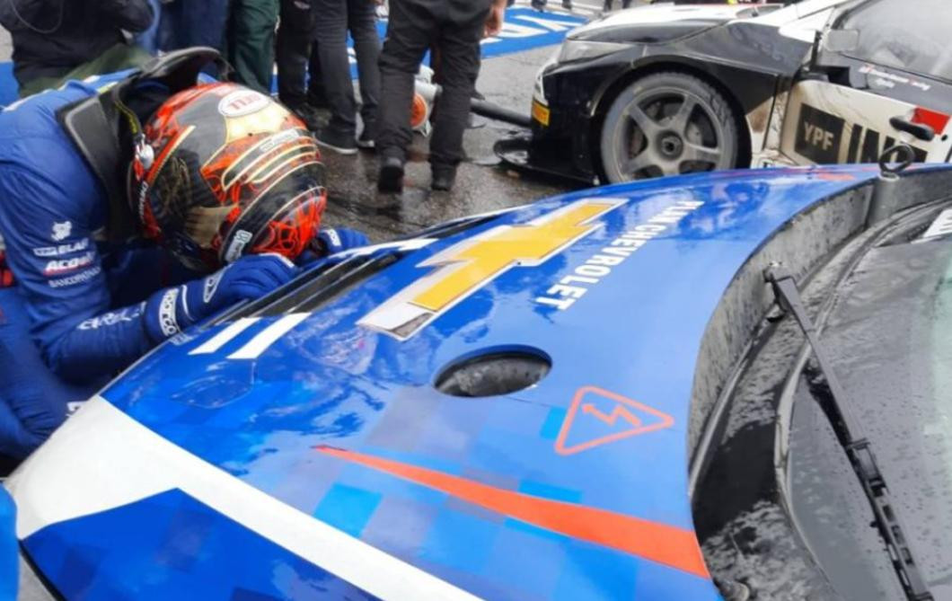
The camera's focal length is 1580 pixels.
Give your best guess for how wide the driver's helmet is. 0.28 m
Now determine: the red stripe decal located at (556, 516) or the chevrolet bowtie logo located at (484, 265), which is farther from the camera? The chevrolet bowtie logo
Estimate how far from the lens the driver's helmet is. 2.31 m
